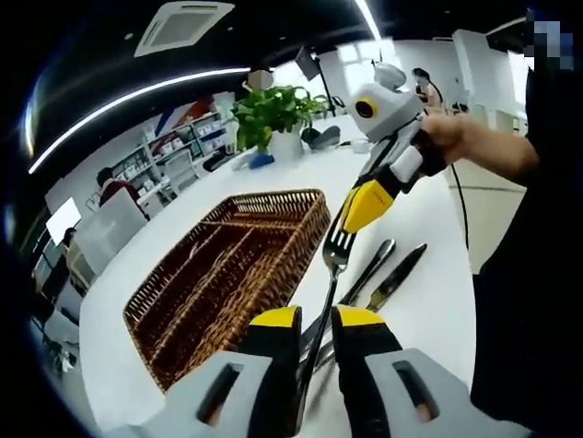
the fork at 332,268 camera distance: 6.5 in
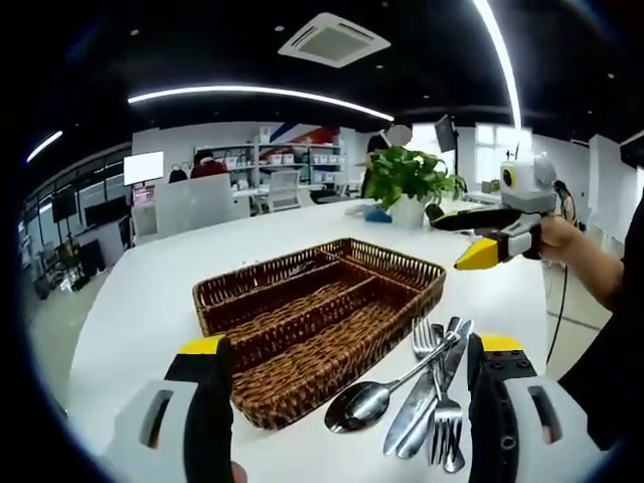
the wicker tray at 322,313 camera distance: 10.2 in
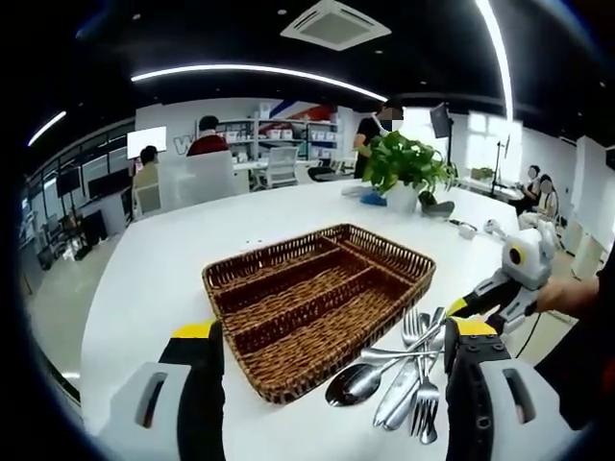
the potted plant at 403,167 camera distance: 26.0 in
